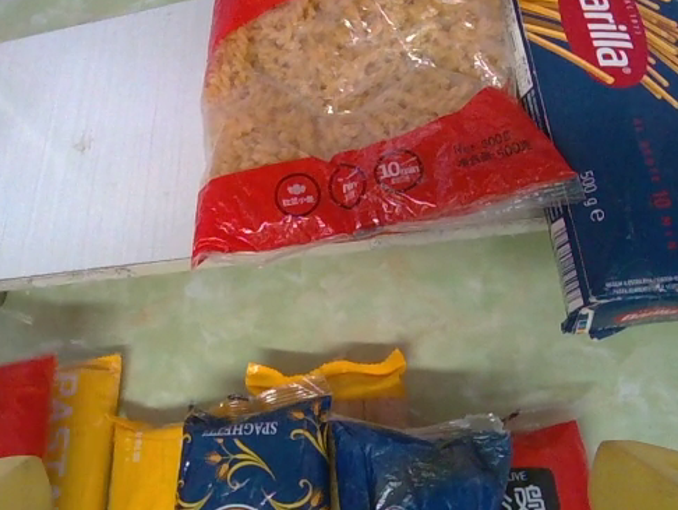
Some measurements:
Operator: How distant is the red short-pasta bag seen at (367, 81) from point (454, 81) (centimetres)?
Robot: 4.2cm.
Operator: Let me know the depth of the dark-blue box seen at (625, 109). (in centimetres)
Robot: 23.7cm.
Operator: Is it the red short-pasta bag seen at (367, 81) or point (119, 322) that's farther from the camera?
Robot: Point (119, 322).
Operator: Relative to the camera, is point (483, 433) nearer than point (592, 373)? (Y/N)
Robot: Y.
